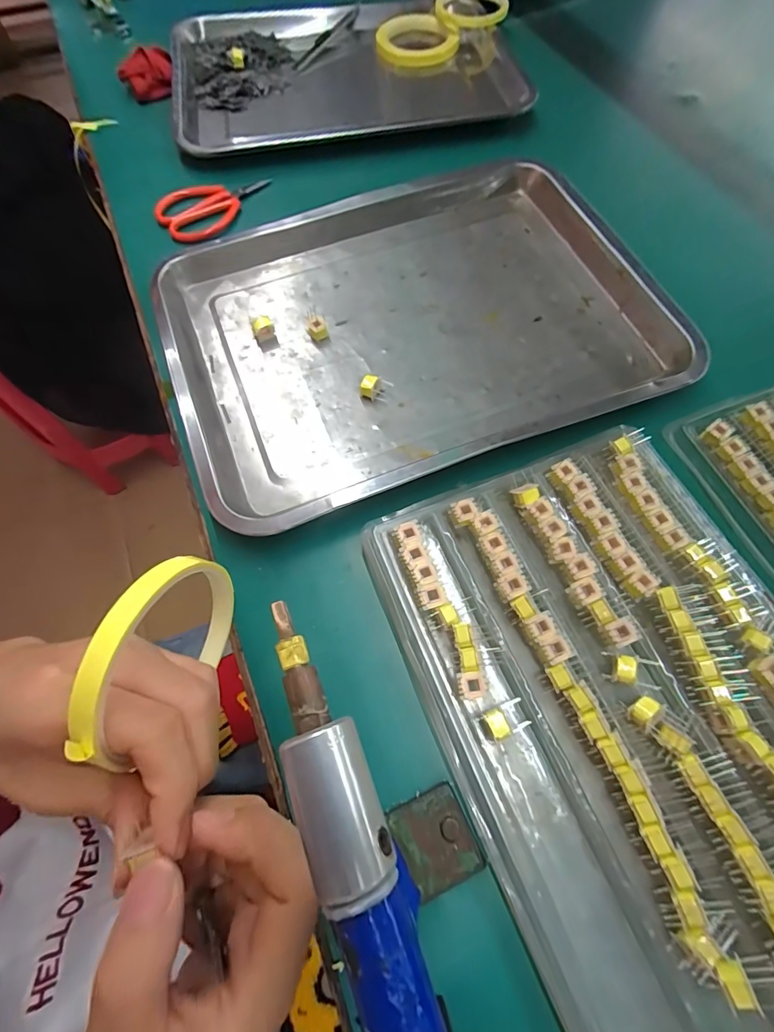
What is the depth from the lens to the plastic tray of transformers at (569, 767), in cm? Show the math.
Edges: (542, 459), (773, 1031)
Real span across the view ≈ 32.3 cm
Span in pixels = √((773 − 542)² + (1031 − 459)²) = 617 px
Focal length ≈ 430 px
Distance from the camera = focal length × real span ÷ span in pixels = 430 × 32.3 ÷ 617 = 22.5 cm
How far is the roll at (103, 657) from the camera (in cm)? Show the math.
Edges: (224, 567), (65, 757)
Real span across the view ≈ 10.6 cm
Span in pixels = √((224 − 65)² + (757 − 567)²) = 248 px
Distance from the camera = focal length × real span ÷ span in pixels = 430 × 10.6 ÷ 248 = 18.4 cm
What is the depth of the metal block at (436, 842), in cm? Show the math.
Edges: (414, 797), (456, 885)
Real span across the view ≈ 5.1 cm
Span in pixels = √((456 − 414)² + (885 − 797)²) = 98 px
Distance from the camera = focal length × real span ÷ span in pixels = 430 × 5.1 ÷ 98 = 22.4 cm
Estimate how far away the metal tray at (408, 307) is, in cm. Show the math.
Edges: (206, 503), (697, 327)
Real span across the view ≈ 42.9 cm
Span in pixels = √((697 − 206)² + (503 − 327)²) = 522 px
Distance from the camera = focal length × real span ÷ span in pixels = 430 × 42.9 ÷ 522 = 35.3 cm
